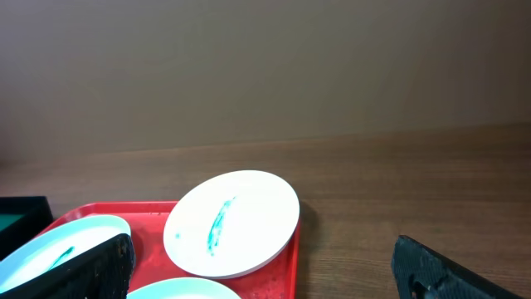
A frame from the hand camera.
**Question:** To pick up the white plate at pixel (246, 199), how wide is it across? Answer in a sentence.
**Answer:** Width-wise, the white plate at pixel (246, 199) comes in at 17.9 cm.

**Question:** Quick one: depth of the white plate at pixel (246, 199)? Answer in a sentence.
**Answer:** The white plate at pixel (246, 199) is at a depth of 40.5 cm.

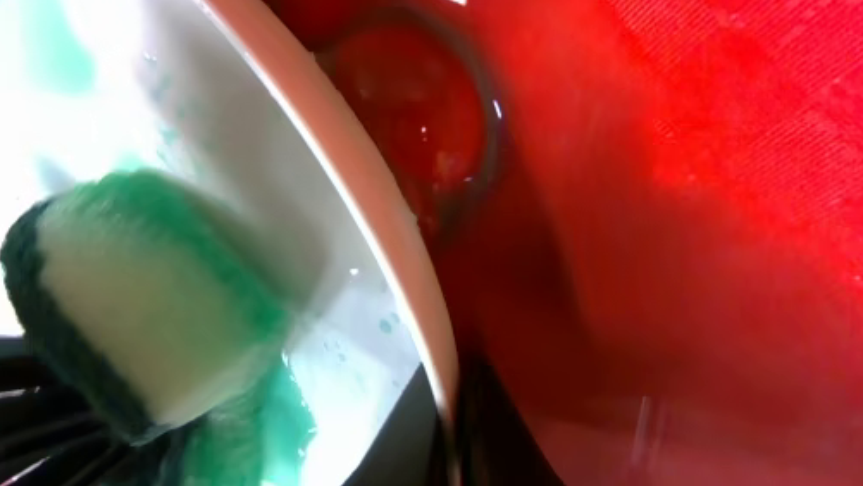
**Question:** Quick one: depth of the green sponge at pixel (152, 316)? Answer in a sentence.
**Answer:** The green sponge at pixel (152, 316) is at a depth of 9.6 cm.

